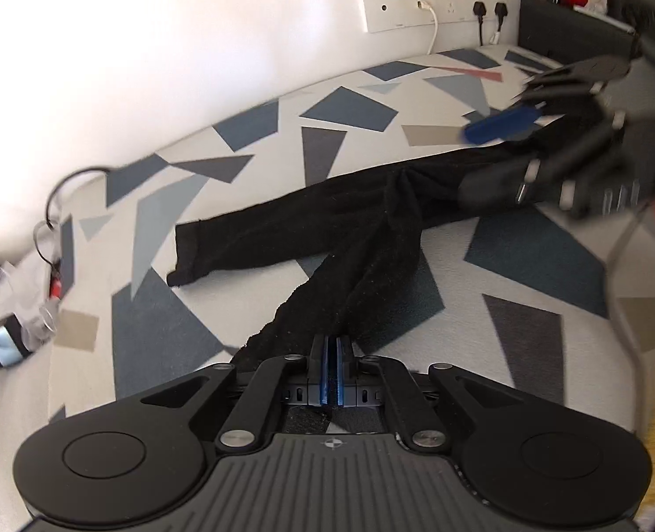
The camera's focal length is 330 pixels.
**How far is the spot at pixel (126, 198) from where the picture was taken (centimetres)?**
It's roughly 38.9cm from the lens.

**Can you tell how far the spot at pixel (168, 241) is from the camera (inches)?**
Estimated at 12.4in.

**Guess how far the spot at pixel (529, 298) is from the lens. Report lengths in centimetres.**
Looks like 21.2cm.

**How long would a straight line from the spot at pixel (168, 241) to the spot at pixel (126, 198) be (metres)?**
Approximately 0.151m.

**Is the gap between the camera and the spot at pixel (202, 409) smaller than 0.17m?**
Yes

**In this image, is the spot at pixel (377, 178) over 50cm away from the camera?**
No

